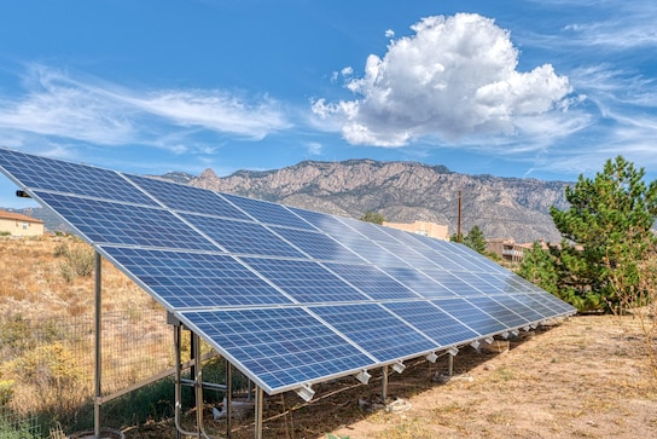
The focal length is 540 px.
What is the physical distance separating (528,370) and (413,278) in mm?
4177

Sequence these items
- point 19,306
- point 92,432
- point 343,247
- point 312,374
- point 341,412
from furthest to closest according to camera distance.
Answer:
point 19,306, point 343,247, point 341,412, point 92,432, point 312,374

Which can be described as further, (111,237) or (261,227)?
(261,227)

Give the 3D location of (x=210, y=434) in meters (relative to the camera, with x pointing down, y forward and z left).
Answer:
(3.85, 9.62, 2.11)

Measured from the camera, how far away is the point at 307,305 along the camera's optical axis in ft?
31.3

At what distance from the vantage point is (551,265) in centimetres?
2989

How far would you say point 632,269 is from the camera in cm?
2750

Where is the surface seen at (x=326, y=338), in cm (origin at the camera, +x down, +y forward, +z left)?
(192, 868, 3)

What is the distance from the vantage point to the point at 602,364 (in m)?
15.9

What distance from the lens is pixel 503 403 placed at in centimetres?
1172

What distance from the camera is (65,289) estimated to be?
2916 cm

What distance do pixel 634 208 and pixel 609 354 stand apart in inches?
642

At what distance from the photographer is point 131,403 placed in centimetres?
1143

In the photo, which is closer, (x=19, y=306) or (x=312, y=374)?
(x=312, y=374)

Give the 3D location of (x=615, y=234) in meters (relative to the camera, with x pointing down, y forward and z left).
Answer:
(0.75, 27.72, -14.80)

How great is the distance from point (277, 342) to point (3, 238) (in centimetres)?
4966

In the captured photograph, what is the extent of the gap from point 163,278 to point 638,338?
19998 mm

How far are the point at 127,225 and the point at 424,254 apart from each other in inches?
525

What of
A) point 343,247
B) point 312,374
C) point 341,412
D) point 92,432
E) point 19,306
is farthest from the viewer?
point 19,306

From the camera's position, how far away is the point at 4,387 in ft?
33.9

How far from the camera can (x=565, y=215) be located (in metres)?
30.1

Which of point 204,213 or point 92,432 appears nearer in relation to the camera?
point 92,432

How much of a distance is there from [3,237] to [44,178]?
1950 inches
